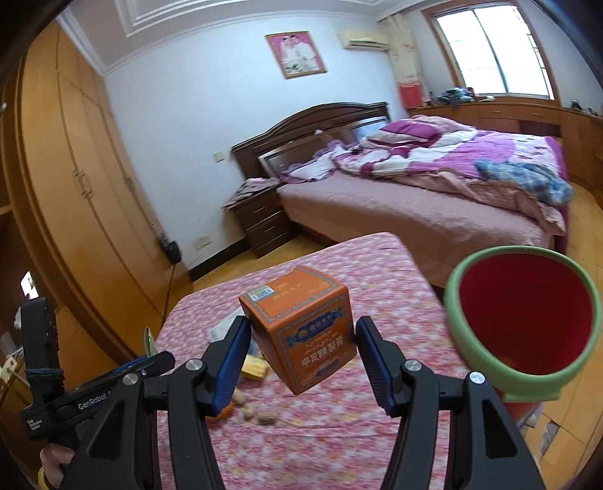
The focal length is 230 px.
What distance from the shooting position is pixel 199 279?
2145 millimetres

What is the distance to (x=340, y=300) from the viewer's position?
101mm

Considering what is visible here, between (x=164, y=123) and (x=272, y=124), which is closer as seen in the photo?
(x=164, y=123)

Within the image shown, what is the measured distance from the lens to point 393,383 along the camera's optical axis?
2.62 inches

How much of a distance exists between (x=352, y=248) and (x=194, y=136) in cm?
203.5

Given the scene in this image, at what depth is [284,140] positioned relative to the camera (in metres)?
2.08

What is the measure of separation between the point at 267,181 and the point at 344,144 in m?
0.98

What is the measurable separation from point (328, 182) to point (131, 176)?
1570mm

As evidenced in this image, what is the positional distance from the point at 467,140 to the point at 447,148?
367 mm

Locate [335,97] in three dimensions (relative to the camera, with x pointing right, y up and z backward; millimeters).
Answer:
(383, 1912, -2178)

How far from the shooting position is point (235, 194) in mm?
1988

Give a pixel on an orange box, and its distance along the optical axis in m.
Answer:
[302, 328], 0.093 m

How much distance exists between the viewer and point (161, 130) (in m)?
1.59

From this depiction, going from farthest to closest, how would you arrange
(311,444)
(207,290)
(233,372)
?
(207,290) → (311,444) → (233,372)

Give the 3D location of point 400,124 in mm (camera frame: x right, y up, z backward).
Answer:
(735, 1026, -1400)

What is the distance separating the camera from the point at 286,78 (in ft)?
6.19

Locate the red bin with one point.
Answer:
[528,320]

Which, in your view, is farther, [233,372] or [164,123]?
[164,123]

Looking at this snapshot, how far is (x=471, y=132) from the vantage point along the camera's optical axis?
128.9cm
